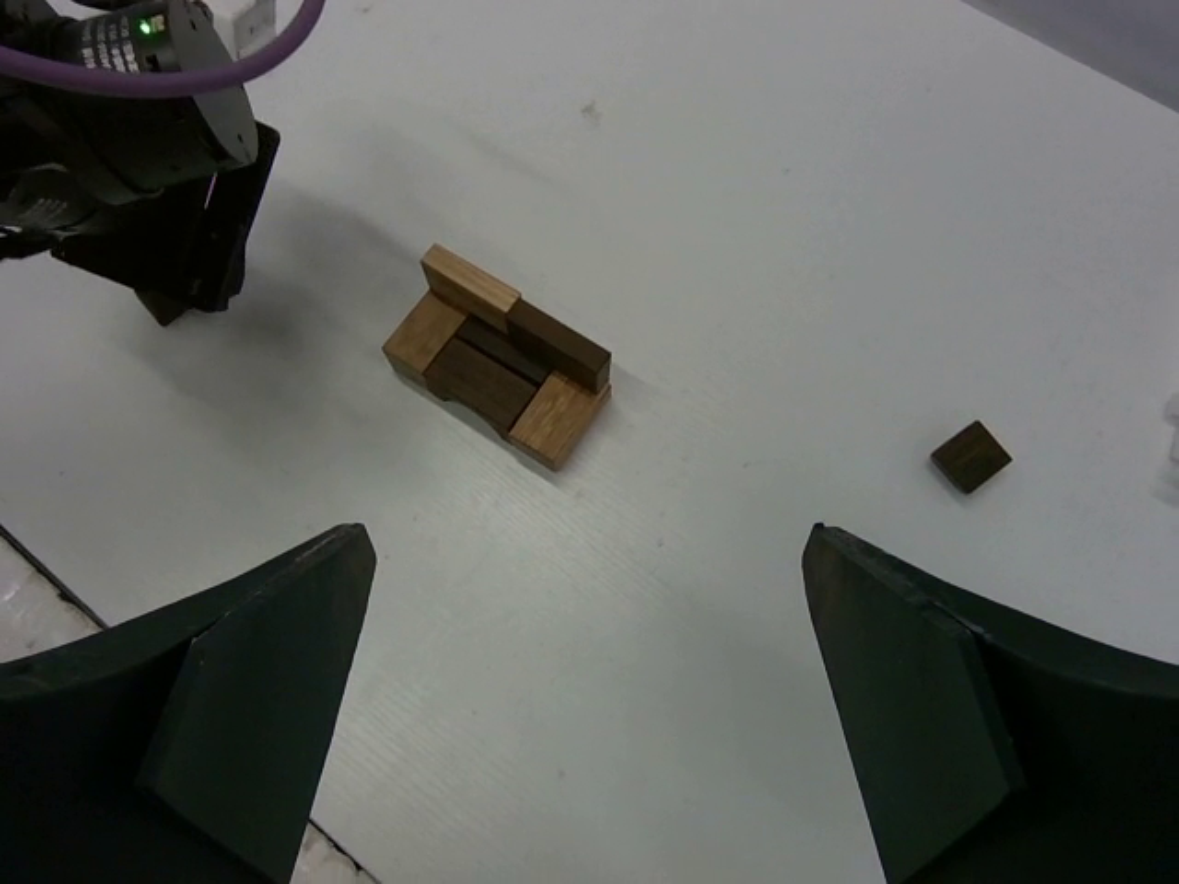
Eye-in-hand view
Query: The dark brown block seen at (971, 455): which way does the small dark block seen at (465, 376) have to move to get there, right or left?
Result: right
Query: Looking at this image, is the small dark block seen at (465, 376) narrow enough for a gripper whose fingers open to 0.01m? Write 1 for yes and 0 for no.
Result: 0
